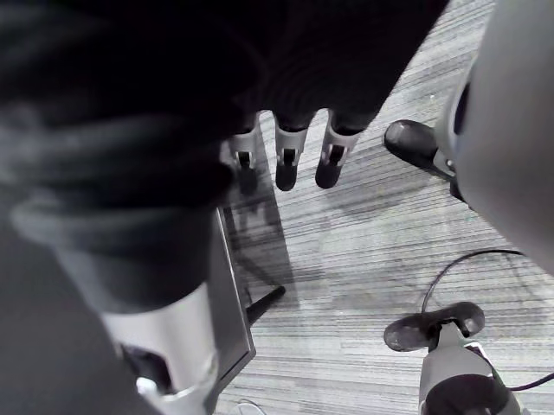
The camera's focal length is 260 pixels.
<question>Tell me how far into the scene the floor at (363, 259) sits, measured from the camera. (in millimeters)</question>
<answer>609</answer>
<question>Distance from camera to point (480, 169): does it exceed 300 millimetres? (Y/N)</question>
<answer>N</answer>
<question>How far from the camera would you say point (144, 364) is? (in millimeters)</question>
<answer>70</answer>
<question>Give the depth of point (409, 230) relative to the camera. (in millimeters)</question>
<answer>556</answer>
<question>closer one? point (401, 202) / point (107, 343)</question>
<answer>point (107, 343)</answer>
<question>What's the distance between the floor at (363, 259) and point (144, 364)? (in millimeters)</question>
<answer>597</answer>
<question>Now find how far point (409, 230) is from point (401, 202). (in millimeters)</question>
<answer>62</answer>
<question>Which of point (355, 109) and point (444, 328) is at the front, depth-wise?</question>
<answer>point (355, 109)</answer>
